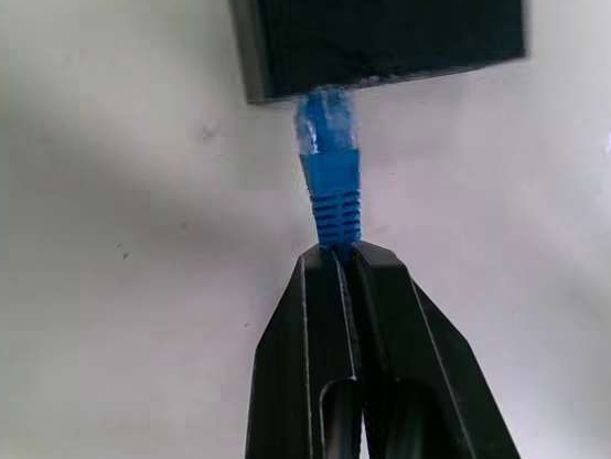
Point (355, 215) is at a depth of 8.7 centimetres.
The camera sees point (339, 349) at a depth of 6.4 centimetres.
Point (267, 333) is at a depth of 6.7 centimetres.
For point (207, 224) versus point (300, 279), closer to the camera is point (300, 279).
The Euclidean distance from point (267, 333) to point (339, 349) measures 1.2 centimetres.
